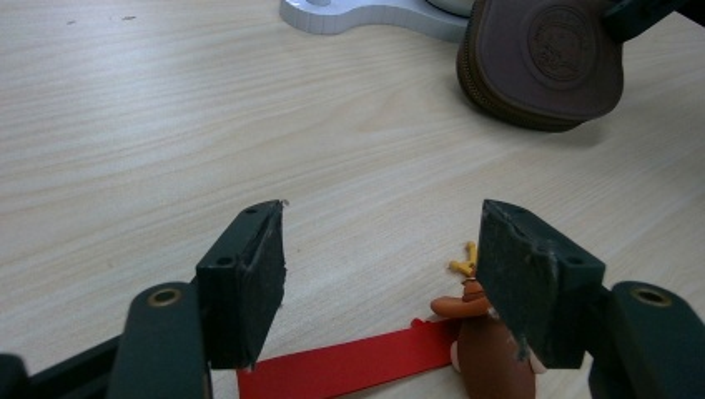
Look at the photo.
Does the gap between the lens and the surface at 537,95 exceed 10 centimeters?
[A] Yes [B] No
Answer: [A]
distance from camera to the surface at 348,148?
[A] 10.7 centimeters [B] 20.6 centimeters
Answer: [B]
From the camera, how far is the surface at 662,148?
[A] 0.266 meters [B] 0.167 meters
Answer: [A]
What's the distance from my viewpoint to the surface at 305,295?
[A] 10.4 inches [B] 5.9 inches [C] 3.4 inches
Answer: [B]
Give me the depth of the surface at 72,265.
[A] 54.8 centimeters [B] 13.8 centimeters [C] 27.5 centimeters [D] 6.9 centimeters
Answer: [B]
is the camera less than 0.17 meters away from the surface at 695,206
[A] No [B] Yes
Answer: [A]
